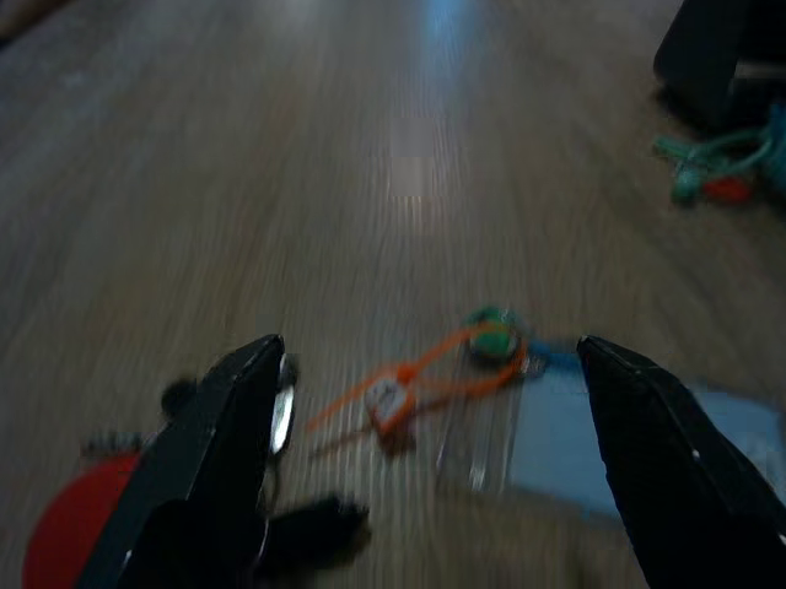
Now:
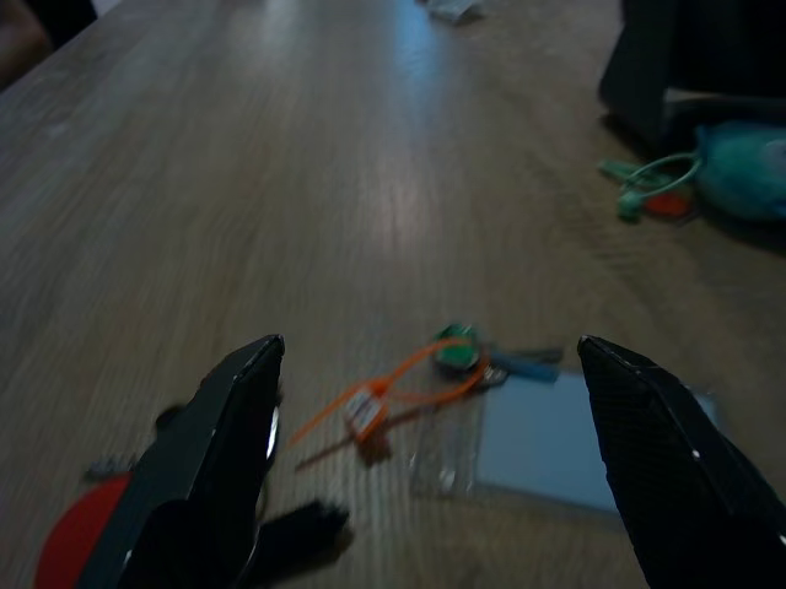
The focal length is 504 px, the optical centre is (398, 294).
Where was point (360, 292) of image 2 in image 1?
[387, 267]
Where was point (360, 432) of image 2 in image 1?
[383, 423]
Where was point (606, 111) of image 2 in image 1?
[661, 83]
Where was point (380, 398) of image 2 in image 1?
[405, 385]
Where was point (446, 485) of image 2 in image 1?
[475, 485]
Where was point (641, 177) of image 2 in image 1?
[699, 158]
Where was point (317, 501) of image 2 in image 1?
[333, 495]
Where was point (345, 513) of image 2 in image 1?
[364, 511]
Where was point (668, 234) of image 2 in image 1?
[727, 222]
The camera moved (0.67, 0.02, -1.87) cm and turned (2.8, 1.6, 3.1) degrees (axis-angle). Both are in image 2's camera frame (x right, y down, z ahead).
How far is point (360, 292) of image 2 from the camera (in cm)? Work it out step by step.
Same point in image 1: (387, 267)
Lens distortion: small
Without the rotation = (387, 267) rotated by (-2.8, -1.6, -3.1) degrees = (372, 293)
Shift in x = 372 - 360 = 12 px
Pixels from centre = 372 - 398 = -26 px
Depth = (focal length × move right - pixels from centre × move ahead) / shift = (504 × 0.67 - (-26) × (-1.87)) / 12 = (337.68 - 48.62) / 12 = 289.06 / 12 = 24.1 cm
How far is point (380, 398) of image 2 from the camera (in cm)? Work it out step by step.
Same point in image 1: (405, 385)
Lens distortion: small
Without the rotation = (405, 385) rotated by (-2.8, -1.6, -3.1) degrees = (397, 411)
Shift in x = 397 - 380 = 17 px
Pixels from centre = 397 - 398 = -1 px
Depth = (focal length × move right - pixels from centre × move ahead) / shift = (504 × 0.67 - (-1) × (-1.87)) / 17 = (337.68 - 1.87) / 17 = 335.81 / 17 = 19.8 cm
